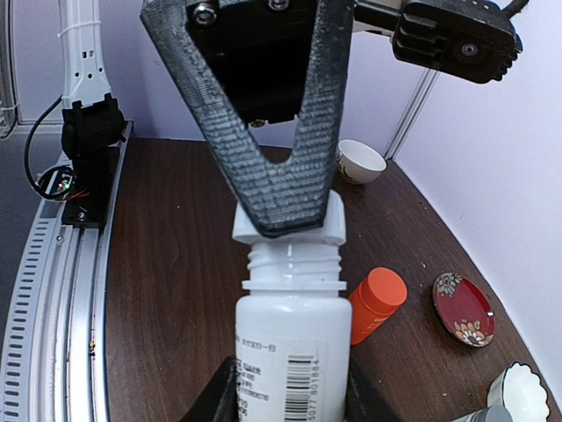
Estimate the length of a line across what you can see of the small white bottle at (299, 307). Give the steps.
Actual span ≈ 3.0 cm
Endpoints: (236, 309), (351, 306)
Span in pixels = sqrt((351 - 236)^2 + (309 - 306)^2) = 115 px
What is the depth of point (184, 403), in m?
0.247
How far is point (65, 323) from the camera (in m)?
0.256
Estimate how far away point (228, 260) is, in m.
0.404
